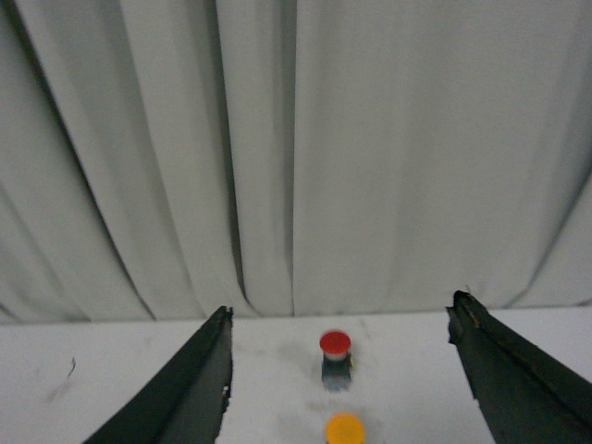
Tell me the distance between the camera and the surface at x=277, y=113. 36.6 cm
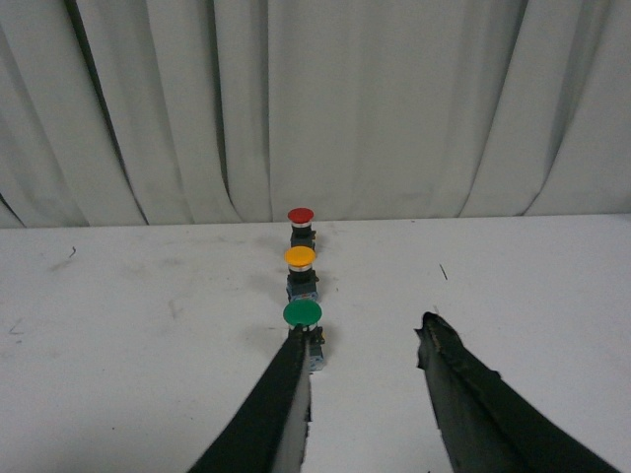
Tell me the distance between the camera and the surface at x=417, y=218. 69.8 cm
